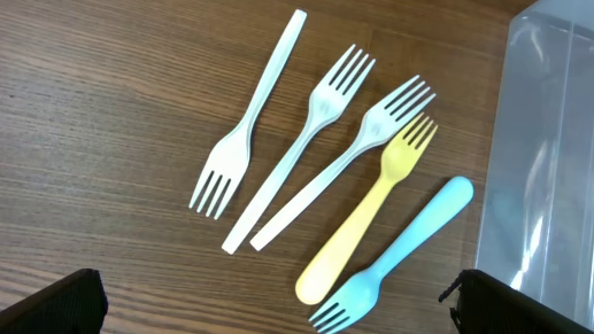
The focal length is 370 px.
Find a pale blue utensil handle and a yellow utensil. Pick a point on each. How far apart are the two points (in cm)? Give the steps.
Pale blue utensil handle: at (452, 199), depth ≈ 27.6 cm
Yellow utensil: at (406, 147), depth ≈ 27.8 cm
Gap in the image plane ≈ 5.1 cm
Depth gap = 27.8 − 27.6 = 0.2 cm
Total distance = √(gap in the image plane² + depth gap²) = √(5.1² + 0.2²) = 5.1 cm
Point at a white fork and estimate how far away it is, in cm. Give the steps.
Pixel: (332, 95)
Opposite edges: (227, 252), (361, 50)
Size in the image = √((361 − 227)² + (252 − 50)²) = 242 px
True size ≈ 17.1 cm
Distance from the camera = focal length × true size / size in the image = 370 × 17.1 / 242 = 26.1 cm
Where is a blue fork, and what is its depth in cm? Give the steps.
Pixel: (353, 300)
Opposite edges: (320, 333), (470, 183)
Size in the image = √((470 − 320)² + (333 − 183)²) = 212 px
True size ≈ 15.6 cm
Distance from the camera = focal length × true size / size in the image = 370 × 15.6 / 212 = 27.2 cm
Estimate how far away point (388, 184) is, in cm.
26.8
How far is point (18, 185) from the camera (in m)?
0.233
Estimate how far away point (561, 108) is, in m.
0.241
